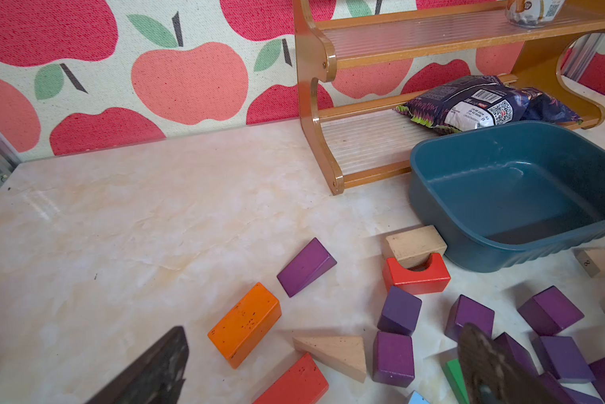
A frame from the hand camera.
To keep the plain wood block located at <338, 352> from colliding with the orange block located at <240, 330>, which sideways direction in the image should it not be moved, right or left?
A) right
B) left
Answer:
B)
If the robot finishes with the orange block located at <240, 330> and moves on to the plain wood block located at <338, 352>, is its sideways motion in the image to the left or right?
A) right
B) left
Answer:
A)
